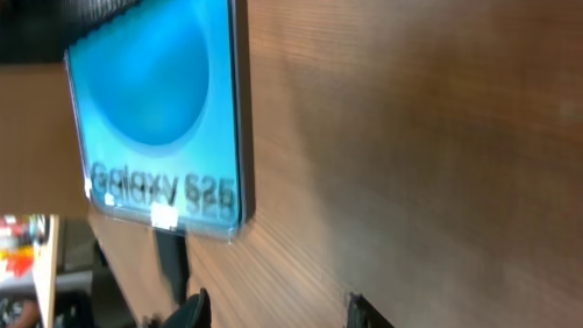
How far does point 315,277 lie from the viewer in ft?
0.85

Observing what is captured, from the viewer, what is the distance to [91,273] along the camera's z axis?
2223mm

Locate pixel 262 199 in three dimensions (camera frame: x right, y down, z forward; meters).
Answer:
(-0.024, 0.029, 0.307)

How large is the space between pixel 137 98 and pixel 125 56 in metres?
0.01

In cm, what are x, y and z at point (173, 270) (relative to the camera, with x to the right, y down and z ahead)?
(-4.3, 3.9, 13.5)

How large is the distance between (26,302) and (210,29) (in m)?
2.61

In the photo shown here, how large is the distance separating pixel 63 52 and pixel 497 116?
175 millimetres

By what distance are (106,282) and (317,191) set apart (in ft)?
7.91

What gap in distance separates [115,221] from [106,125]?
56.2cm

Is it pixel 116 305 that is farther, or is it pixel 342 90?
pixel 116 305

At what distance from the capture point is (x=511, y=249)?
0.17 metres

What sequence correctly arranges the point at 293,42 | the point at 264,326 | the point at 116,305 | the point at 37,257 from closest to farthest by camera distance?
the point at 293,42, the point at 264,326, the point at 37,257, the point at 116,305

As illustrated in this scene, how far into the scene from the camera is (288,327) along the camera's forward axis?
0.28m

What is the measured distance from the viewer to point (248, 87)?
0.10 metres

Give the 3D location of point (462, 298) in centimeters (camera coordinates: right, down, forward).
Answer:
(8.3, 6.5, 18.3)

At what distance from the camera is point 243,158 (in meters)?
0.10

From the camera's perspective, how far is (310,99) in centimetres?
26.7

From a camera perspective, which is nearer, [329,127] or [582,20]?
[582,20]

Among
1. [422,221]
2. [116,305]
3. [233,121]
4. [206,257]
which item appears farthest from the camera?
[116,305]

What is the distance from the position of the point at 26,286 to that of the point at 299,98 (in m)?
2.58

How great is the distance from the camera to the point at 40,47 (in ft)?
0.36

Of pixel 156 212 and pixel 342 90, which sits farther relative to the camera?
pixel 342 90

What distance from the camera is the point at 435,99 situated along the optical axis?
196 millimetres
